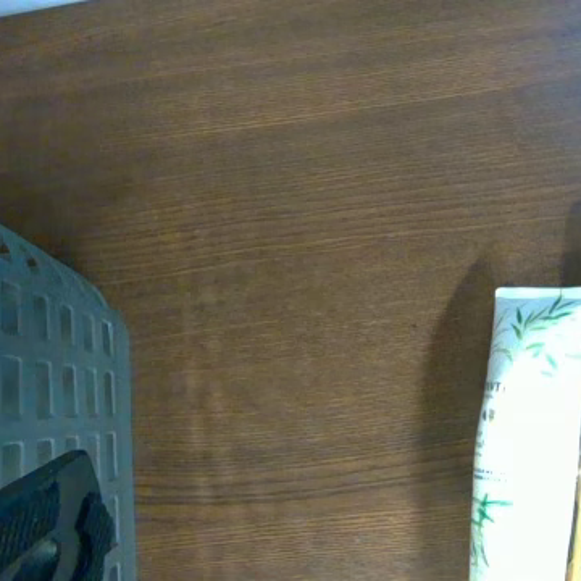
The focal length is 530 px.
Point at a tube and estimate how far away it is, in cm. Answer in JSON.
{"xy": [528, 433], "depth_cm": 29.6}
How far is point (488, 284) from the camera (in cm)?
36.0
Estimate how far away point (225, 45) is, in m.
0.427
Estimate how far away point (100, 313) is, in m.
0.327
